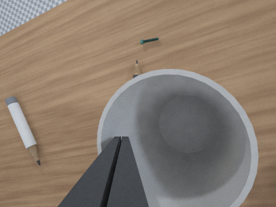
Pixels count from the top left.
Which sits further from the lens, the cup at [183, 139] or the marker at [22, 126]? Answer in a sentence.
Answer: That's the marker.
am i right that point [41, 67] is further from camera than the bolt at [148, 40]
(Y/N)
Answer: Y.
What's the z-distance of point [81, 3] from the camera? Give it in mm. Tell me briefly.
Answer: Roughly 242 mm from the viewpoint.
does the camera sit more than 200 mm from point [72, 138]
(Y/N)
Answer: Y.
Compared with point [179, 47], is point [78, 106] farther from the camera? (Y/N)
Answer: Y.
Hey, which is nearer the camera, point [267, 17] or point [50, 27]? Answer in a sentence.
Answer: That would be point [267, 17].
